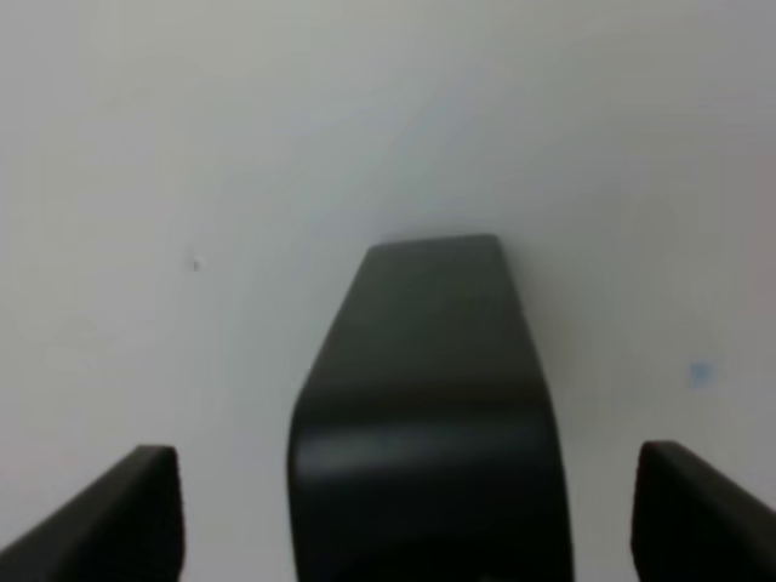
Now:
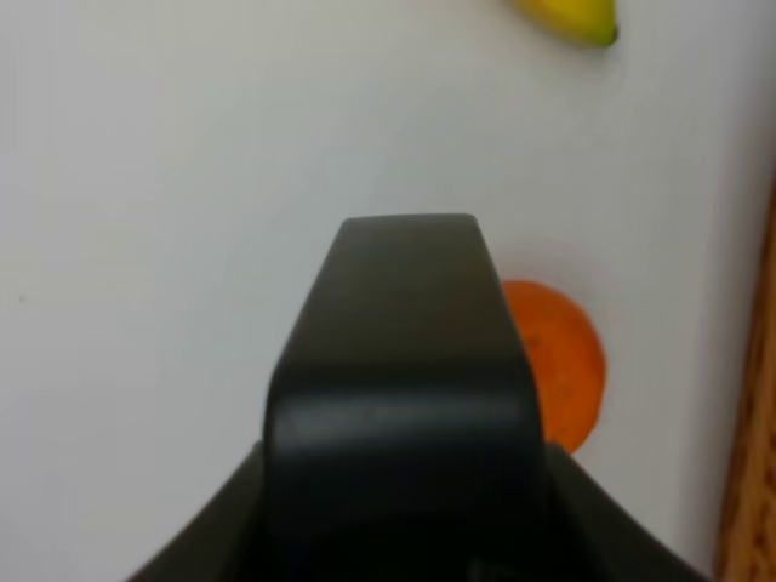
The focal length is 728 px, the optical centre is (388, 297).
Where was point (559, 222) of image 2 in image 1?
out of view
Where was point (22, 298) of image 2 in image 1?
[214, 268]
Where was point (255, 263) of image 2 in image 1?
[560, 140]
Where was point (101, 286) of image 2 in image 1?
[322, 228]
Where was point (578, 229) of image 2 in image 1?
out of view
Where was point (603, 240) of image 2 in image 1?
out of view
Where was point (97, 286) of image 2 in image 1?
[317, 229]
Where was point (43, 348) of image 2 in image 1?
[257, 338]
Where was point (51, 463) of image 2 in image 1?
hidden
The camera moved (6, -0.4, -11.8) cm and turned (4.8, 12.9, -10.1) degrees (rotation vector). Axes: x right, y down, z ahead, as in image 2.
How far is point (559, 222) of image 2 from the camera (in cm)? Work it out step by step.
Match in image 1: out of view, so can't triangulate
Depth: about 30.9 cm
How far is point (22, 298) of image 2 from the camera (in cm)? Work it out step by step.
Match in image 1: (214, 268)
Lens distortion: small
With the camera's turn undone = (214, 268) rotated by (-4.8, -12.9, 10.1) degrees = (32, 281)
Shift in y = 281 - 298 = -17 px
Pixels from centre = 281 - 297 = -16 px
Depth = (focal length * move down - pixels from centre * move ahead) / shift = (728 * (-0.4) - (-16) * (-11.8)) / (-17) = (-291.2 - 188.8) / (-17) = -480 / (-17) = 28.2 cm
